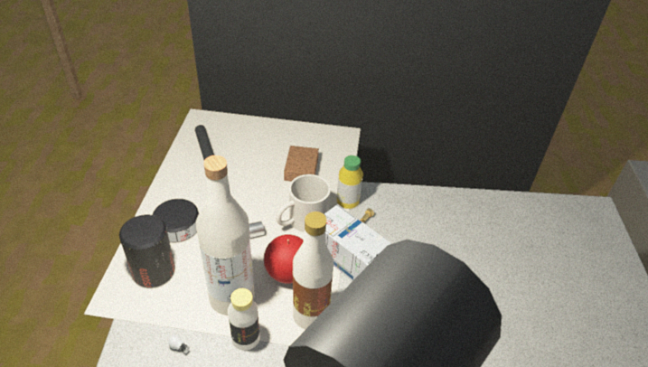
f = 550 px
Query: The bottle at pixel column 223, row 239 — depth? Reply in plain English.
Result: I'd estimate 0.766 m.
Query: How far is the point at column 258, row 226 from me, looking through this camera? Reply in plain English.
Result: Estimated at 1.004 m.
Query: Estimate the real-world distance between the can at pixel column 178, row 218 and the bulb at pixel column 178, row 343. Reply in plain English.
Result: About 0.244 m.
